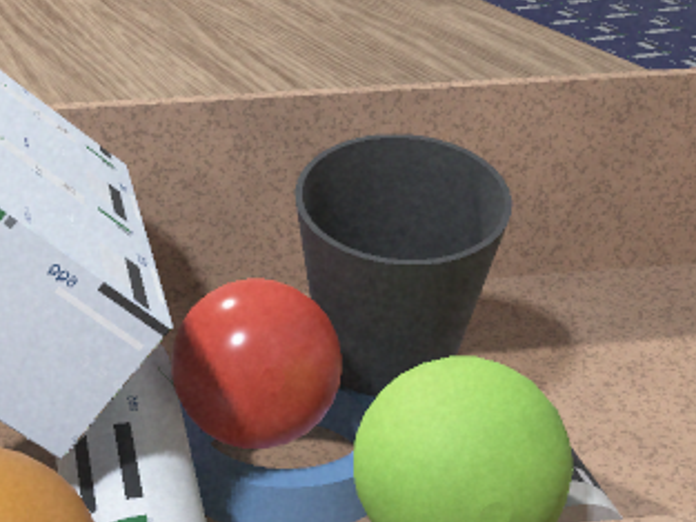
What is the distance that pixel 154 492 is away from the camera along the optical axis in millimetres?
454

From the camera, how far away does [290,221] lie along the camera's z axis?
0.72 metres

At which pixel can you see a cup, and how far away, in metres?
(399,221), 0.609 metres

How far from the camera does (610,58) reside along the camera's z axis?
119.8cm

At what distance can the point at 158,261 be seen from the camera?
0.71 m

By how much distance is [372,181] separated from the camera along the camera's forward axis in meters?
0.60

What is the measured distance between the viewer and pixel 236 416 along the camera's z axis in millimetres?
495

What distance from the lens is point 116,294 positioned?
42.1cm
